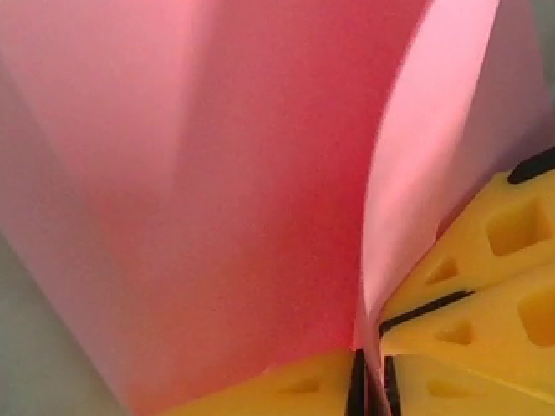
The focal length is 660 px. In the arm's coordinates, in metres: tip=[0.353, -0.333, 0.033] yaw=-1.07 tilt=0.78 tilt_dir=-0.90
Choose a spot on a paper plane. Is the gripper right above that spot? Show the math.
Paper plane: pixel (233, 72)
Going straight down, the gripper lands at: (323, 346)
Gap right in the picture ≈ -0.013 m
Gap up in the picture ≈ 0.046 m
Picture right, in the arm's axes = (cos(yaw), sin(yaw)) = (cos(-1.07), sin(-1.07)) = (0.480, -0.877)
Picture up, in the arm's axes = (-sin(yaw), cos(yaw)) = (0.877, 0.480)
Move = gap right * picture right + gap up * picture up = -0.013 * (0.480, -0.877) + 0.046 * (0.877, 0.480) = (0.034, 0.033) m
Goal = tip + move = (0.353, -0.333) + (0.034, 0.033) = (0.387, -0.300) m
Distance to move = sqrt(0.034^2 + 0.033^2) = 0.047 m
Lined up (within 0.02 m)? 0.047 >= 0.02, so no
